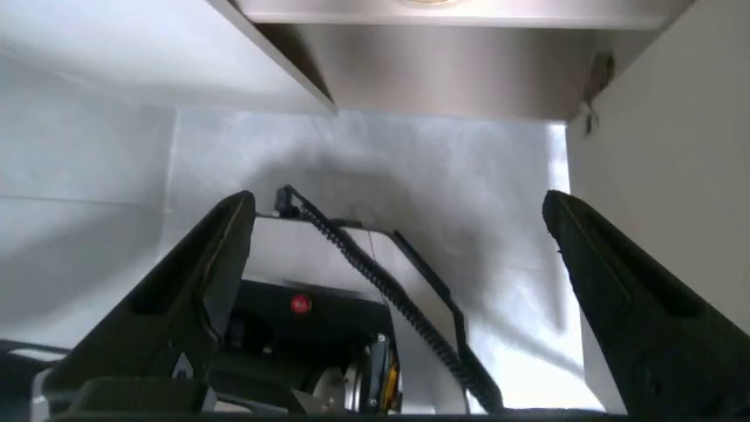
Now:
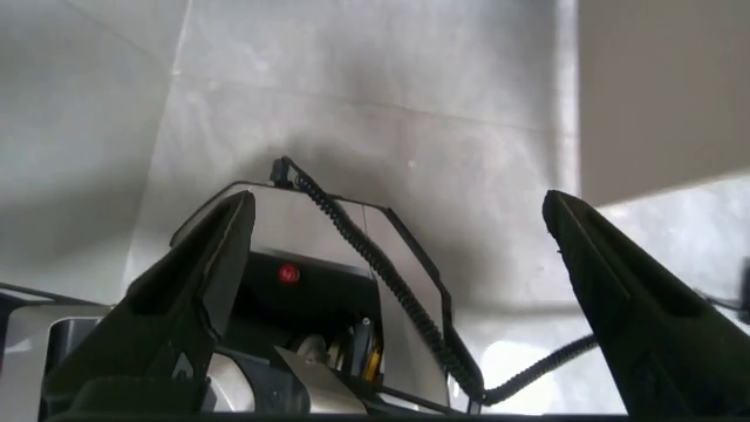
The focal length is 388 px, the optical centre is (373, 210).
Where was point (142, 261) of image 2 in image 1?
hidden
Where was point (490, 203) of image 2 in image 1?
[488, 328]
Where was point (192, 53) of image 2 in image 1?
[169, 178]
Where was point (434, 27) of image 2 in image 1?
[413, 143]
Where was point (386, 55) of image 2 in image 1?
[366, 174]
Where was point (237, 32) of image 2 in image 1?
[212, 155]
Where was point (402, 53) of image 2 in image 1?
[383, 171]
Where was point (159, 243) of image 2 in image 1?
hidden
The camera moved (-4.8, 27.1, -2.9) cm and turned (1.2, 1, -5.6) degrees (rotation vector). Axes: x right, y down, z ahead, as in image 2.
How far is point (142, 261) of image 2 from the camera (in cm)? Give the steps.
In image 1: hidden, so can't triangulate
Depth by eye ≈ 91.4 cm
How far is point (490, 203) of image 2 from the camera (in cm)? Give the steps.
In image 1: (488, 328)
Lens distortion: small
Corrected for the turn = (488, 328) rotated by (-1.2, -1, 5.6) degrees = (469, 347)
Parallax in y = 347 − 203 = 144 px
Pixels from centre = 347 − 210 = 137 px
Depth = (focal length × move down − pixels from centre × move ahead) ÷ parallax = (388 × 27.1 − 137 × (-2.9)) ÷ 144 = (10514.8 − (-397.3)) ÷ 144 = 10912.1 ÷ 144 = 75.8 cm
